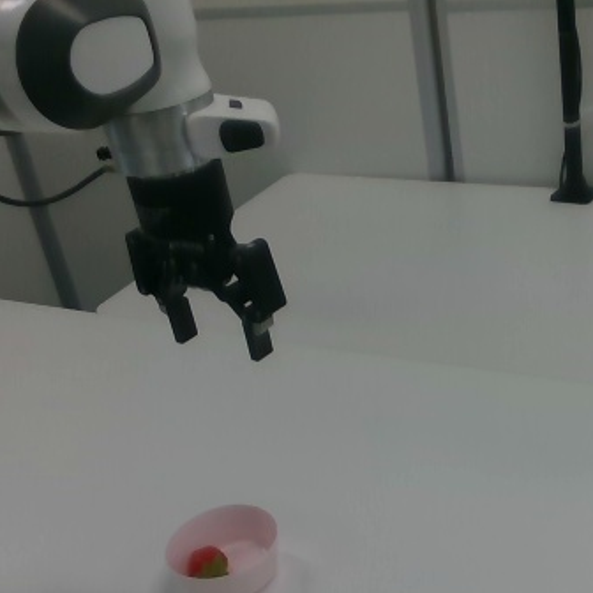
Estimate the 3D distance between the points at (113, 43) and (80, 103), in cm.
4.7
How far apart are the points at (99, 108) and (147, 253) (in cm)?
20.5
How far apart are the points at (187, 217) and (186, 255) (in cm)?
5.1
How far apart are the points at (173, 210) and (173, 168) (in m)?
0.036
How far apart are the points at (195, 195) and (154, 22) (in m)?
0.130
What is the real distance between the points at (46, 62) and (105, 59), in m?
0.040
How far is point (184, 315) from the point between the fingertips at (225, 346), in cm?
5.0
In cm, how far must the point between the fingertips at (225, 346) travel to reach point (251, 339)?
5.4
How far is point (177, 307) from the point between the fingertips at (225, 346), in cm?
5.5
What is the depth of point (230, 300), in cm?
87.2
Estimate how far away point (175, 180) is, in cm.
84.0
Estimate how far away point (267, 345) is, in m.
0.896
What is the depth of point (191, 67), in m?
0.795
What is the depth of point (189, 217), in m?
0.833
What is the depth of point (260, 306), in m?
0.855
